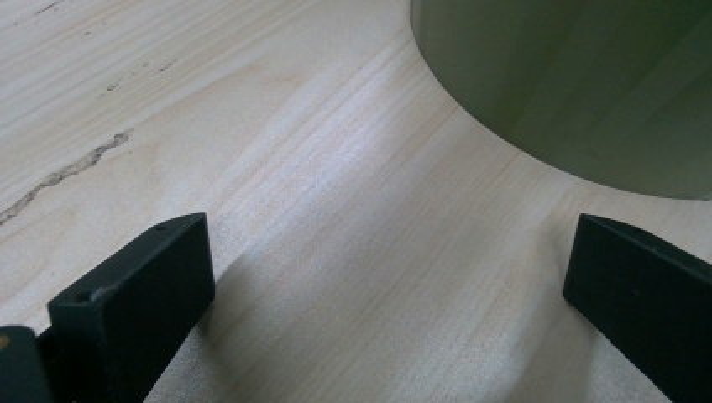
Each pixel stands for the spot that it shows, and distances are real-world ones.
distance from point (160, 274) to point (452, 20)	10 cm.
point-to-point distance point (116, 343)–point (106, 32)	14 cm.
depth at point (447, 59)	12 cm.
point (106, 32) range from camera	14 cm.
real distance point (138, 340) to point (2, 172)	10 cm.
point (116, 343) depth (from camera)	6 cm.
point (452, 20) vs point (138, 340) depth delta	5 cm.
